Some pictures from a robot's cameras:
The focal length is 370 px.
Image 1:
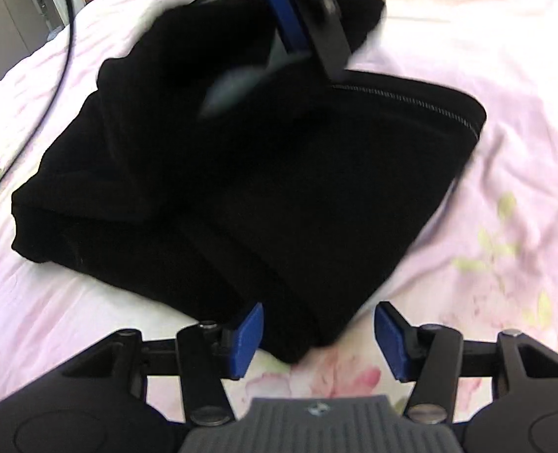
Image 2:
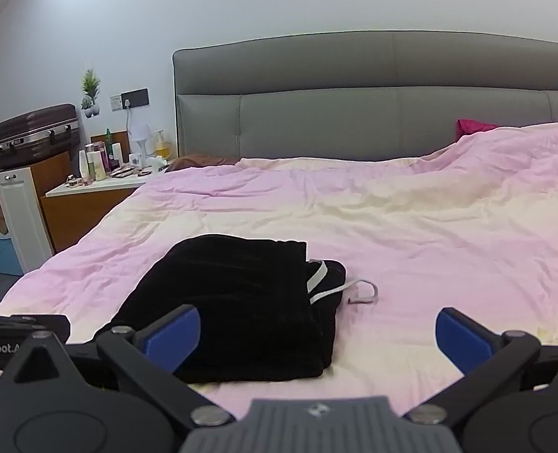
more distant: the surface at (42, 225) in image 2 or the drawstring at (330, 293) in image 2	surface at (42, 225) in image 2
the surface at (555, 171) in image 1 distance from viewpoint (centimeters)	20.2
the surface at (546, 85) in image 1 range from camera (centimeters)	25.8
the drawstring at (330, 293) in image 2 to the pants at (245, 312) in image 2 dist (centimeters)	13.1
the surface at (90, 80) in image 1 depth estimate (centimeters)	48.0
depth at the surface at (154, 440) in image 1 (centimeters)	5.0
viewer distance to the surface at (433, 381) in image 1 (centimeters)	6.5
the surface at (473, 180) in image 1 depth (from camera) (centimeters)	22.2
